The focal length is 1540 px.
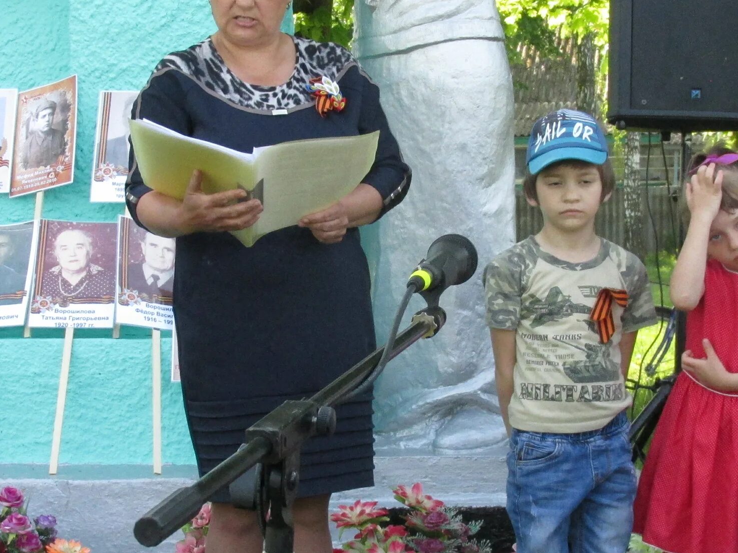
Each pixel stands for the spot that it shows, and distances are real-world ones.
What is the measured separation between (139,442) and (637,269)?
2113mm

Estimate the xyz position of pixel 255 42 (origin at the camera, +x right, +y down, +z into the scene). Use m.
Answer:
(-0.24, -0.50, 3.28)

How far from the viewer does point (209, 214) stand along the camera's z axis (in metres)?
2.92

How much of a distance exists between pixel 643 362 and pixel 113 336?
217 centimetres

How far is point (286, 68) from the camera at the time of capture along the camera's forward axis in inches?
132

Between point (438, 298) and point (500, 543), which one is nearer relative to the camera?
point (438, 298)

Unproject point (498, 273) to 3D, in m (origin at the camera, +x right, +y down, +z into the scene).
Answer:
(0.29, -0.01, 3.45)

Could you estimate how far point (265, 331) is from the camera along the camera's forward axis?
126 inches

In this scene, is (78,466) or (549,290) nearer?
(549,290)

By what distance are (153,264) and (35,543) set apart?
1468mm

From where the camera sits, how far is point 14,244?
5.22 metres

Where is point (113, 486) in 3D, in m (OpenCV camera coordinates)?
(-0.75, 0.62, 4.51)

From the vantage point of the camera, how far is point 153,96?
3169 millimetres

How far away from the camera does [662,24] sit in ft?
14.2

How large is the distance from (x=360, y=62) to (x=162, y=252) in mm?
930

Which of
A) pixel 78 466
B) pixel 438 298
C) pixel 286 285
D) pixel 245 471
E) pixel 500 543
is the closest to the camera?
pixel 245 471

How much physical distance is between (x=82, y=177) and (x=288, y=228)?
2233 mm

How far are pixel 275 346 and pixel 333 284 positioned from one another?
0.19m

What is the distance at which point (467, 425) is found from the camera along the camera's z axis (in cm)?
501

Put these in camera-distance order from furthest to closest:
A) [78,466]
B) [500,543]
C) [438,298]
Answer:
[78,466] > [500,543] > [438,298]

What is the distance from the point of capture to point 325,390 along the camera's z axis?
77.7 inches

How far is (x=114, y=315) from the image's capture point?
200 inches
